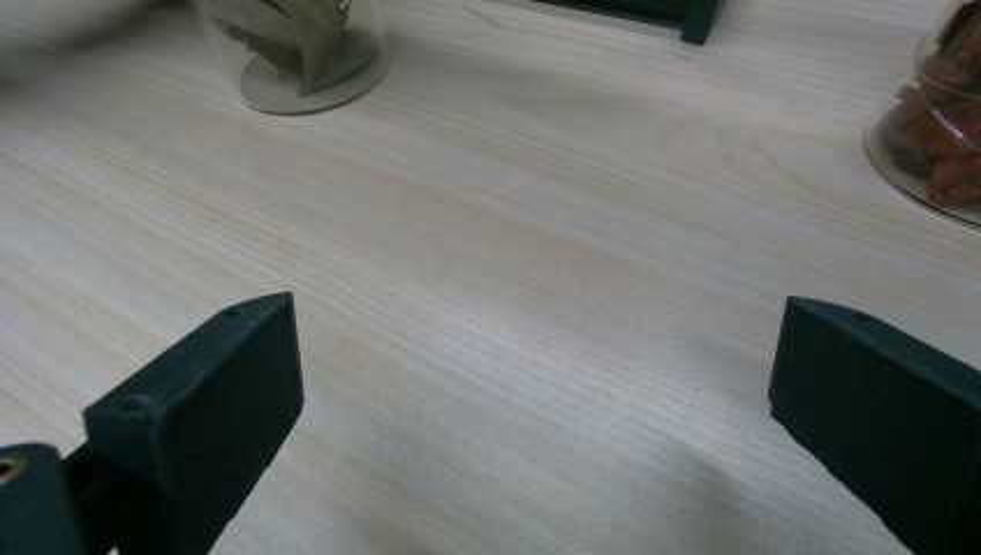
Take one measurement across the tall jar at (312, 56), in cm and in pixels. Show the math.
Physical size ≈ 6.3 cm
Edge pixels: (218, 56), (387, 56)
Size in pixels = 387 − 218 = 169 px
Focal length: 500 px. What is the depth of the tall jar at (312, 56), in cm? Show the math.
Distance = focal length × physical size ÷ size in pixels = 500 × 6.3 ÷ 169 = 18.6 cm
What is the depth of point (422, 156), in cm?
17.4
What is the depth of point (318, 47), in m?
0.183
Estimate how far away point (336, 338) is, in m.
0.131
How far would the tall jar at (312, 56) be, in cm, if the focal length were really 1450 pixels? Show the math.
Distance = focal length × physical size ÷ size in pixels = 1450 × 6.3 ÷ 169 = 54.1 cm
